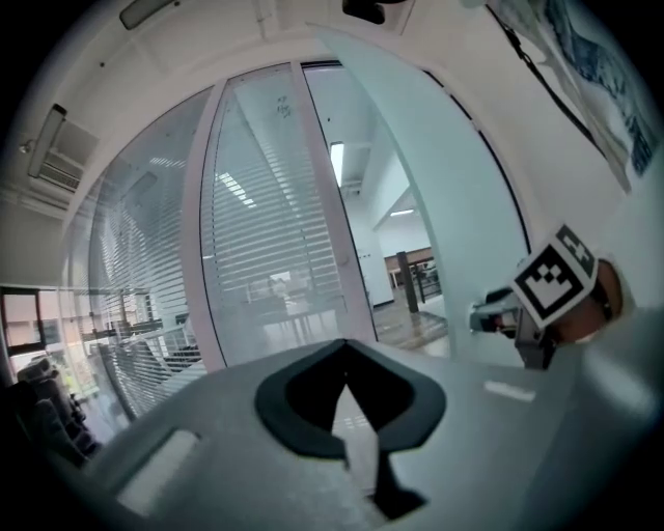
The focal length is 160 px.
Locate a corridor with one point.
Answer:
[399, 275]

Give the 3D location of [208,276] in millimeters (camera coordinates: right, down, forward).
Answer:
(-346, 37, 350)

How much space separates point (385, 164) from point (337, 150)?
0.89m

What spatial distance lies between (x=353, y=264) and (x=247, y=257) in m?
0.27

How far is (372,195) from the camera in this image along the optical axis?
3126 millimetres

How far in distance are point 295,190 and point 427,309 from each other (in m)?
2.73

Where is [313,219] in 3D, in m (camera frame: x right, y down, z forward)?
(-0.057, -0.110, 0.382)

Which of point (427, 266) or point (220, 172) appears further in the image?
point (427, 266)

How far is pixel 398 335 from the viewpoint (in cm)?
187.7

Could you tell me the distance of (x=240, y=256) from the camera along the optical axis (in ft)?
1.20

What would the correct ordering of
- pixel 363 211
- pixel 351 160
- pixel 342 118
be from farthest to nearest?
pixel 363 211, pixel 351 160, pixel 342 118

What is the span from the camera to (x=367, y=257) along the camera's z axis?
363.9cm

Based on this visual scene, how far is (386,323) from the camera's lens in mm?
2436

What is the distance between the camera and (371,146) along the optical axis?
238.1 centimetres

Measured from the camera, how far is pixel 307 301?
0.37m

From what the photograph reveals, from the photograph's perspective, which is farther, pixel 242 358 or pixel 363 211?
pixel 363 211

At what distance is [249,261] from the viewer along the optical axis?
367 millimetres

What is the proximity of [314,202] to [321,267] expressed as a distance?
0.547 ft
